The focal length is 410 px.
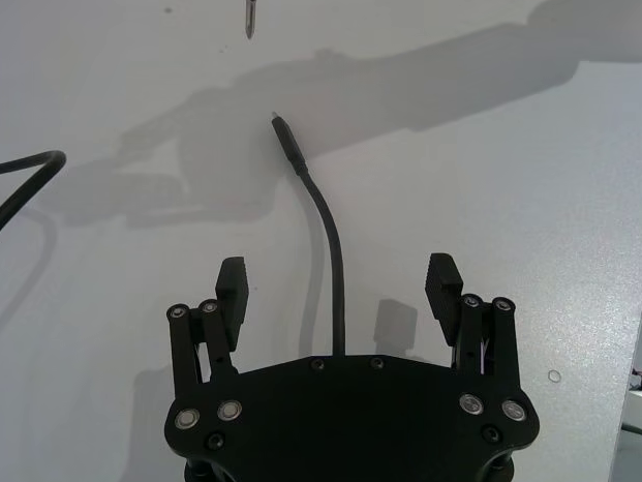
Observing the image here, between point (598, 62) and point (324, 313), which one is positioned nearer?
point (324, 313)

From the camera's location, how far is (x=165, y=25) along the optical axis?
0.297 m

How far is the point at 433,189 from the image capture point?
0.211 meters

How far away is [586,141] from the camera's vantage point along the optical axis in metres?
0.218

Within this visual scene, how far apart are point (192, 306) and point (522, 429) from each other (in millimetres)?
145

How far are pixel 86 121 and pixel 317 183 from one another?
156mm

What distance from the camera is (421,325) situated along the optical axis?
0.584 ft

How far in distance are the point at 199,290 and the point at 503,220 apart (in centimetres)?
15.2

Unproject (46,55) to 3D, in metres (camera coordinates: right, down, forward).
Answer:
(-0.195, -0.132, 0.290)

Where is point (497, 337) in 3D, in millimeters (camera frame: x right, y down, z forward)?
(58, 32, 133)

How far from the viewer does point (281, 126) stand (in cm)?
23.4

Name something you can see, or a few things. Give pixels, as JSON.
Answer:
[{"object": "data cable", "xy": [328, 217]}]

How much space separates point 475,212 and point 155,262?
0.529 ft

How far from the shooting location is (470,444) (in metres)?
0.090

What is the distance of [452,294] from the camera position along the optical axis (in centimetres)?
15.1

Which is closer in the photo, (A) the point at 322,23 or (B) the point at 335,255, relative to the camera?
(B) the point at 335,255

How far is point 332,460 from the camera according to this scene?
0.285 ft

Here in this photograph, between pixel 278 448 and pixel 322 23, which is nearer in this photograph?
pixel 278 448
